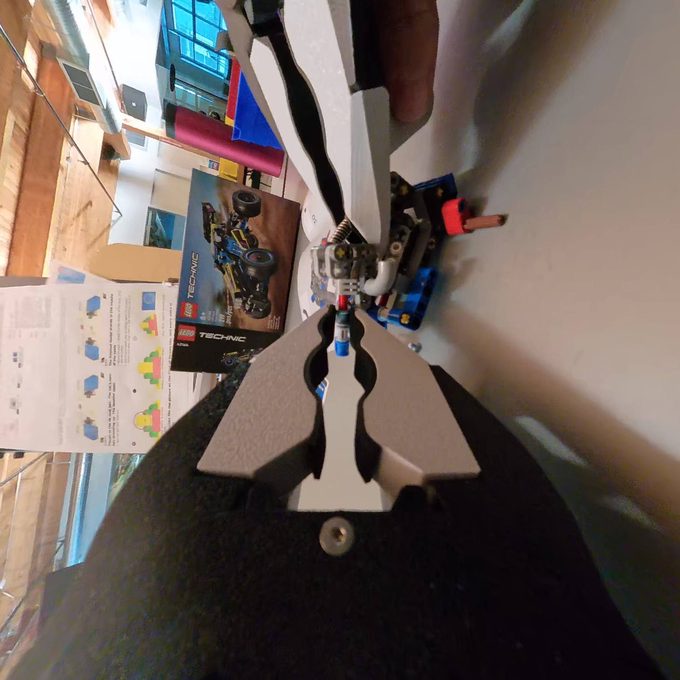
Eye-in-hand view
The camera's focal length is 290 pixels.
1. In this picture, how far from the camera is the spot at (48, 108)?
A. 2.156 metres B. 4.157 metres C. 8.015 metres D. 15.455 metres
B.
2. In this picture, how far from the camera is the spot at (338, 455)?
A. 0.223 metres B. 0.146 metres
A.
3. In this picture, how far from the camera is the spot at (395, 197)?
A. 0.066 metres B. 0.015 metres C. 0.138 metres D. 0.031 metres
C.
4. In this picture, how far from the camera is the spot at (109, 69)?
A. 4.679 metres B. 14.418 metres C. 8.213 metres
A.
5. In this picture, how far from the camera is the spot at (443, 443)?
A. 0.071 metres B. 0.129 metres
A.
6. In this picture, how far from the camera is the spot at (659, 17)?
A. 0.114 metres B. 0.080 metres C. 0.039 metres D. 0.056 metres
B.
